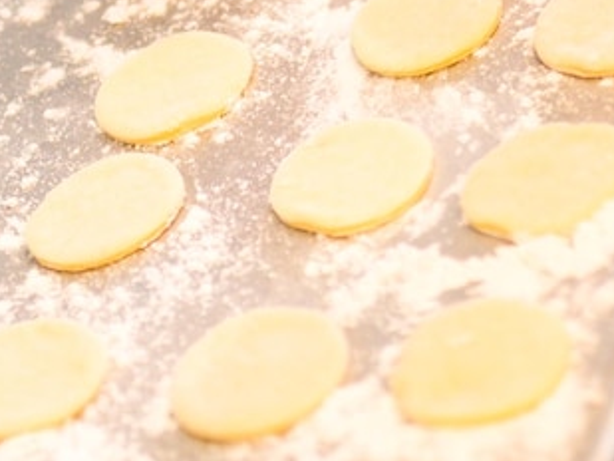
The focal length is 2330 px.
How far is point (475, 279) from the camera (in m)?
0.775
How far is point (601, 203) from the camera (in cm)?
77.8
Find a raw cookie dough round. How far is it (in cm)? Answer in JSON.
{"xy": [257, 374], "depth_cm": 75.4}
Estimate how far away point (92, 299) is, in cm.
81.6
